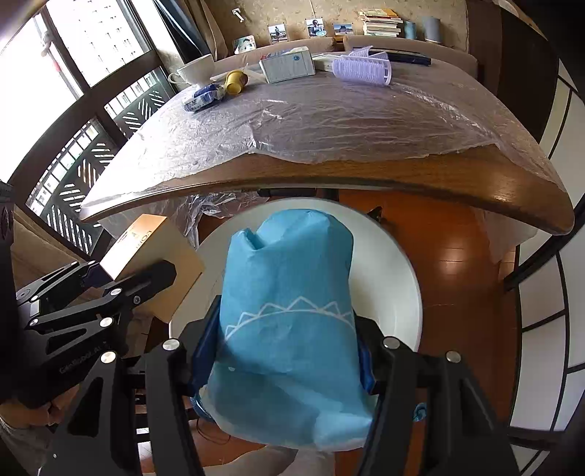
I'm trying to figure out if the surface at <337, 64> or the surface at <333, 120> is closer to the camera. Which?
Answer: The surface at <333, 120>.
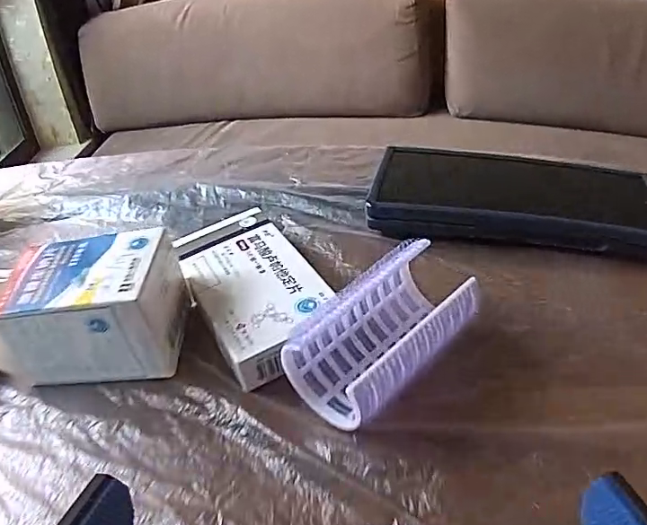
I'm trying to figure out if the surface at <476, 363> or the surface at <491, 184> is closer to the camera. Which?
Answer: The surface at <476, 363>.
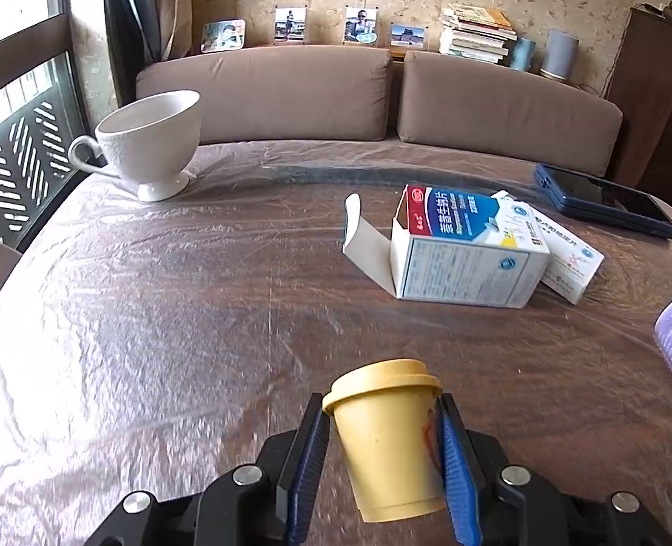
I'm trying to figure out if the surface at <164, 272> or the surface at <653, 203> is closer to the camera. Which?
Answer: The surface at <164, 272>.
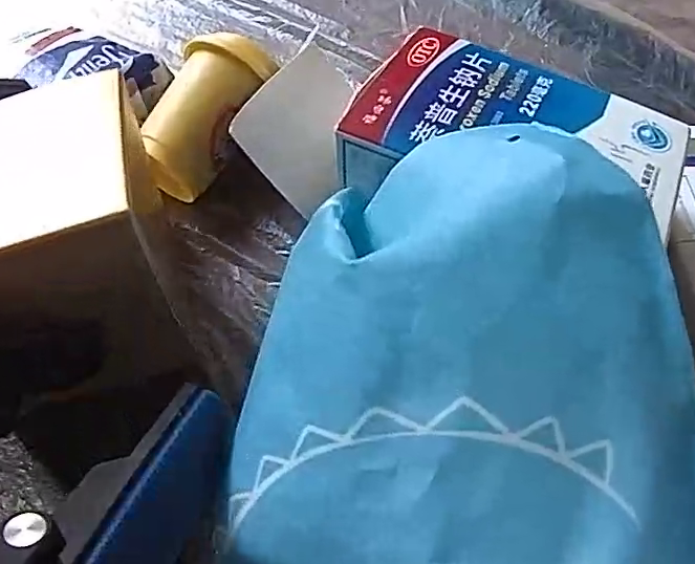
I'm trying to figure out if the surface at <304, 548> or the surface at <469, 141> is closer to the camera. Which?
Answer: The surface at <304, 548>.
